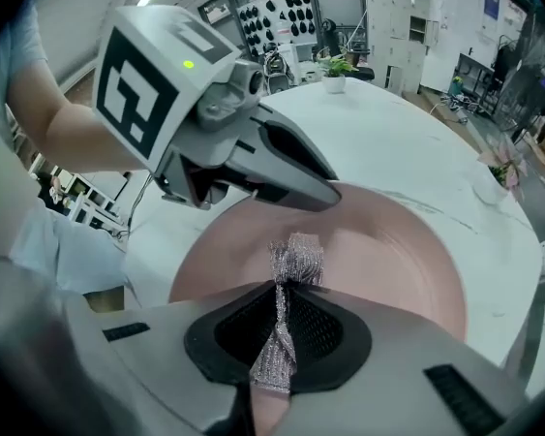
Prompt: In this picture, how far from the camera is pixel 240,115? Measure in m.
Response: Looks like 0.088 m.

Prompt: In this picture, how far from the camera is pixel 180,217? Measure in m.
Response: Looks like 0.213 m.

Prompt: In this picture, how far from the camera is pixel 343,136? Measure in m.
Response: Looks like 0.204 m.

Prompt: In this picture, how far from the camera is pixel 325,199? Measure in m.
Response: Looks like 0.116 m.

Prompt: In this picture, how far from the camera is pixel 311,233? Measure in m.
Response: Looks like 0.146 m.

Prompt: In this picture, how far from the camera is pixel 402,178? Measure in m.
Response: Looks like 0.144 m.

